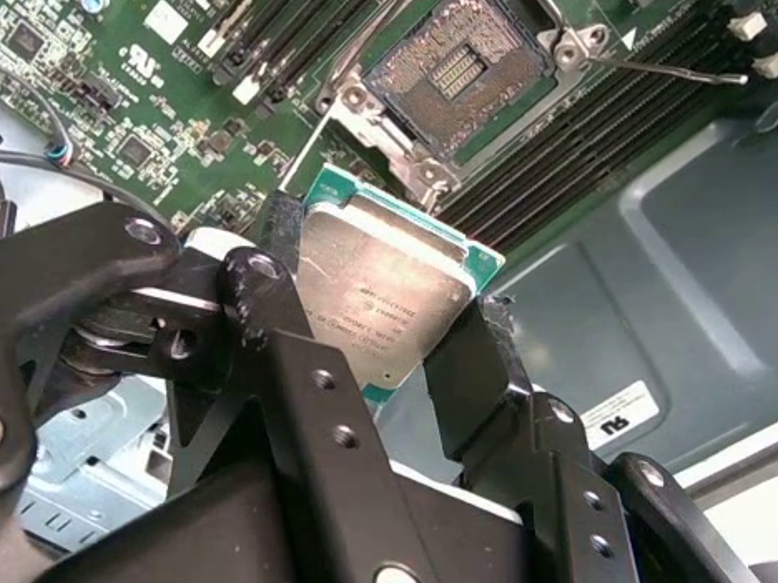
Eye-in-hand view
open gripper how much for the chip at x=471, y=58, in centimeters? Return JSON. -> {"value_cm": 5.8}
